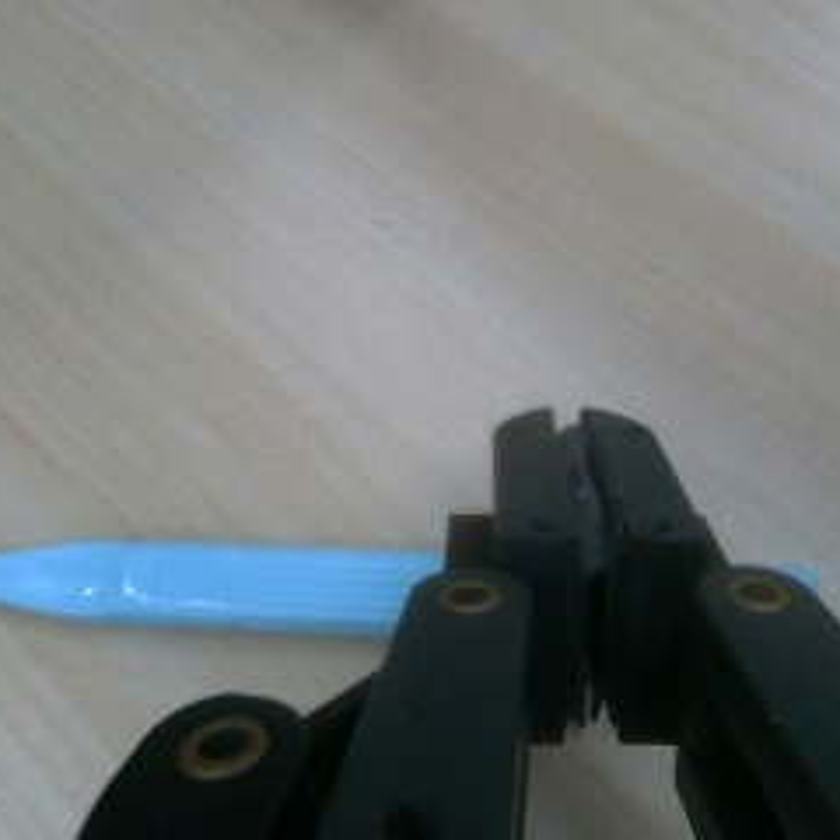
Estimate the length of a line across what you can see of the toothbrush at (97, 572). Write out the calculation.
Real span ~ 1.2 cm
Endpoints: (96, 620), (99, 543)
Span in pixels = sqrt((99 - 96)**2 + (620 - 543)**2) = 77 px
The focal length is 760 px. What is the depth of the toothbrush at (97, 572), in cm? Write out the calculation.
Distance from the camera = focal length * real span / span in pixels = 760 * 1.2 / 77 = 11.8 cm
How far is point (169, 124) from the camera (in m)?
0.158
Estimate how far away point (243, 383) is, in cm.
13.5
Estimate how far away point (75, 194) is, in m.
0.152
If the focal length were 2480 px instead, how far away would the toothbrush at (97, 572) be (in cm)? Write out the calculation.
Distance from the camera = focal length * real span / span in pixels = 2480 * 1.2 / 77 = 38.6 cm
